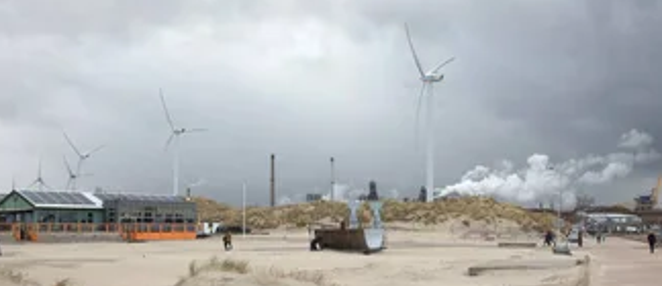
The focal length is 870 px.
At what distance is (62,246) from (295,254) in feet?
59.1

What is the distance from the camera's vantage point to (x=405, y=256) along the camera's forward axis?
4854cm

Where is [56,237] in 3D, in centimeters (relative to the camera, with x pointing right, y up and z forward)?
(-2195, -761, 7011)

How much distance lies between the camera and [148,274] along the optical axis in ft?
84.2

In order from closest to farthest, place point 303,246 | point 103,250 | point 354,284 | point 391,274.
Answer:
point 354,284 < point 391,274 < point 103,250 < point 303,246

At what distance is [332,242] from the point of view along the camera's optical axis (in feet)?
189

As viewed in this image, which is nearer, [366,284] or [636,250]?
[366,284]

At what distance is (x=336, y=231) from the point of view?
5765 centimetres

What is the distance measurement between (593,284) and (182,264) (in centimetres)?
1451

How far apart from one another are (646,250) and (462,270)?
1718 inches

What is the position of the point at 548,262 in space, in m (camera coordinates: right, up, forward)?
(10.08, -5.54, 39.93)

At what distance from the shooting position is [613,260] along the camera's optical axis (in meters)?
49.3

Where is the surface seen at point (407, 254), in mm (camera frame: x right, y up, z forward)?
(4660, -6762, 52560)

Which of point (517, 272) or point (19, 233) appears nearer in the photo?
point (517, 272)

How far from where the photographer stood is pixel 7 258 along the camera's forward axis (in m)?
34.6

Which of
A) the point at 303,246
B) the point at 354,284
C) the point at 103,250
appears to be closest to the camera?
the point at 354,284

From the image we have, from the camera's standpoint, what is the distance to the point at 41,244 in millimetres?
61367

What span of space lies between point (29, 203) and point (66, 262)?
51523mm

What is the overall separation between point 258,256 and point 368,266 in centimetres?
1150

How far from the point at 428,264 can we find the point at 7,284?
26380 millimetres

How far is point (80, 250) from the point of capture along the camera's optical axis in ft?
161

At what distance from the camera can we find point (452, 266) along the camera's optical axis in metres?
37.0
